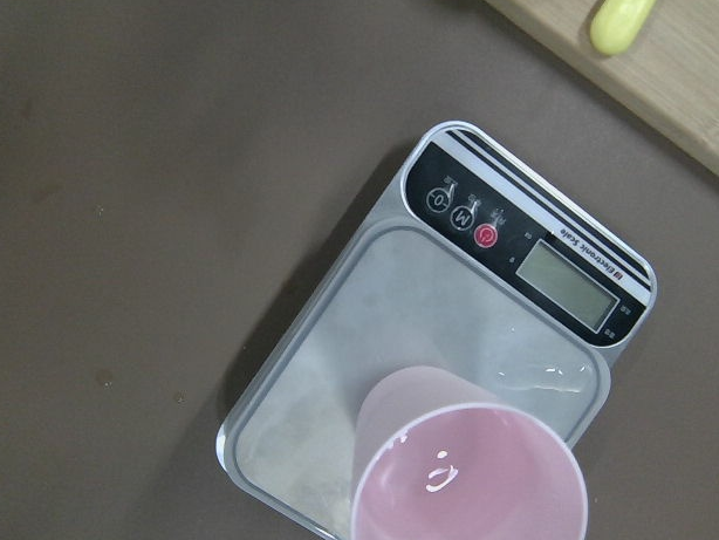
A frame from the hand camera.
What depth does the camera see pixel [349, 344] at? About 0.25 meters
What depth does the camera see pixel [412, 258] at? About 0.25 meters
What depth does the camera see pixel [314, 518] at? About 0.25 meters
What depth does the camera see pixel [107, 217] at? About 0.27 meters
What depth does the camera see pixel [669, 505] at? About 0.31 meters
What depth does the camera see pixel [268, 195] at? About 0.27 meters
